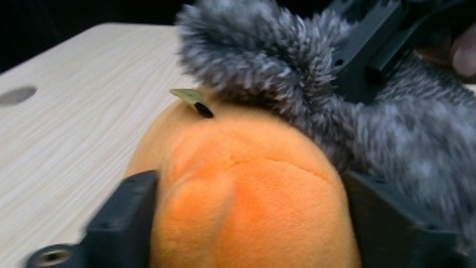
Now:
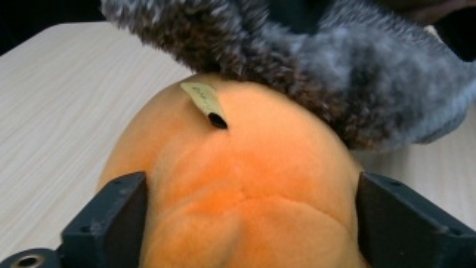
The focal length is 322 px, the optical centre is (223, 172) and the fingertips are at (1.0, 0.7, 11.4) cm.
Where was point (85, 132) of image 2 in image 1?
[124, 133]
